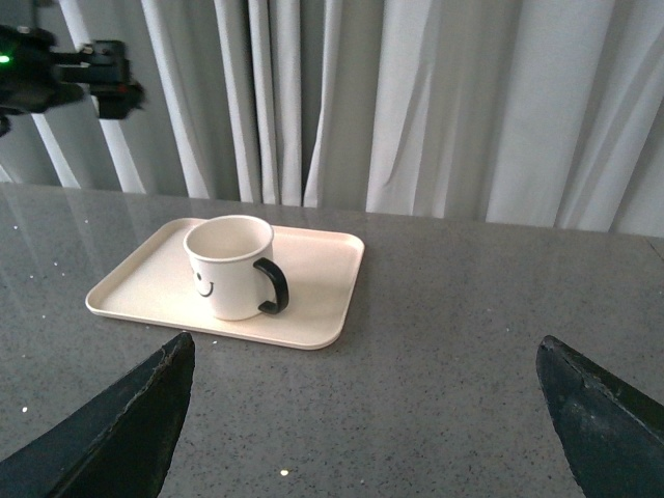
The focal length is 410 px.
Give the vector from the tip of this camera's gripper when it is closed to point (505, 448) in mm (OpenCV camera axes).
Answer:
(132, 135, 230)

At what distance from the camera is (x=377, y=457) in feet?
1.07

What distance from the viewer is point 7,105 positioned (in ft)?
1.04

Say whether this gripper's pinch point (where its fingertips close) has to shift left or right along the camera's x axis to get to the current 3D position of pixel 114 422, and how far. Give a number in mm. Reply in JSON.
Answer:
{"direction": "left", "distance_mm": 44}

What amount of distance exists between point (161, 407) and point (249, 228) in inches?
15.92

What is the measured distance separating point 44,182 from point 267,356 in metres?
0.69

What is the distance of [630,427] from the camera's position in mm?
72

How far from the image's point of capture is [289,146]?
643 mm

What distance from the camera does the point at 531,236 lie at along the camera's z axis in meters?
0.62

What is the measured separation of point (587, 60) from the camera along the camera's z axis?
1.587 ft

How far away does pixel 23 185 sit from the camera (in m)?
0.80

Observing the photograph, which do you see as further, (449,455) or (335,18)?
(335,18)

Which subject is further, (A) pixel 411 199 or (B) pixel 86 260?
(A) pixel 411 199

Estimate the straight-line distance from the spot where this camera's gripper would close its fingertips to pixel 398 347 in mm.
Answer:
341

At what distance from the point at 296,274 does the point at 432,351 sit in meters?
0.20

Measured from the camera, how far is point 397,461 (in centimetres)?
32.3

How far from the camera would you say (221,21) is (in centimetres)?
55.4

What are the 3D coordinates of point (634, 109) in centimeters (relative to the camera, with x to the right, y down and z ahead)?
(37.1, -17.8, 50.2)

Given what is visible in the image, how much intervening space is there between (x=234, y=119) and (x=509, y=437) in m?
0.55

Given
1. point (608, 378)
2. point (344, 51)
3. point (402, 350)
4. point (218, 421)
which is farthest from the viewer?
point (344, 51)

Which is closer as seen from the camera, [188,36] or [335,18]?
[335,18]

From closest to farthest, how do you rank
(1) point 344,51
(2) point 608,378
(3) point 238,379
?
(2) point 608,378 → (3) point 238,379 → (1) point 344,51

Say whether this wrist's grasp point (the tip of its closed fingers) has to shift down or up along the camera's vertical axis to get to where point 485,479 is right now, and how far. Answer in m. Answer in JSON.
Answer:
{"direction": "down", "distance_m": 0.149}

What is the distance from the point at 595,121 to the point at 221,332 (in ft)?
1.75

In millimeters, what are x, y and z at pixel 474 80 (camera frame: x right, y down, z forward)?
(189, -231, 546)

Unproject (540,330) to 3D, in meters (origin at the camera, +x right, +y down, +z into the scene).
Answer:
(0.226, 0.083, 0.446)

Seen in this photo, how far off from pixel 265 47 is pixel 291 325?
0.38 m
